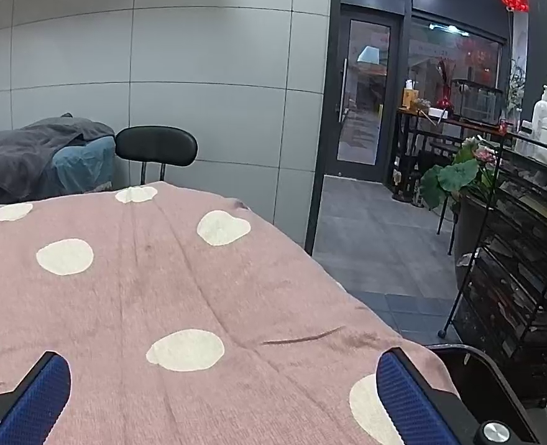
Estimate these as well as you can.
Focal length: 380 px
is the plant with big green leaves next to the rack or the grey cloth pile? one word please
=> rack
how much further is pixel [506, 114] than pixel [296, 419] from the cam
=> From the viewpoint, pixel [506, 114] is farther than pixel [296, 419] by approximately 3707mm.
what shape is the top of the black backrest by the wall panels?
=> a rounded oval
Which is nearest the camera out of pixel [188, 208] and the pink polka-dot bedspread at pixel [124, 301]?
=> When pixel [188, 208] and the pink polka-dot bedspread at pixel [124, 301] are compared by distance to the camera, the closer is the pink polka-dot bedspread at pixel [124, 301].
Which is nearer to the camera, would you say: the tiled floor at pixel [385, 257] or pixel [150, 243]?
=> Looking at the tiled floor at pixel [385, 257] and pixel [150, 243], what sits nearer the lens is pixel [150, 243].
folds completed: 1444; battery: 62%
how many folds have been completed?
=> 1444 folds
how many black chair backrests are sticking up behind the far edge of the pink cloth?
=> just one
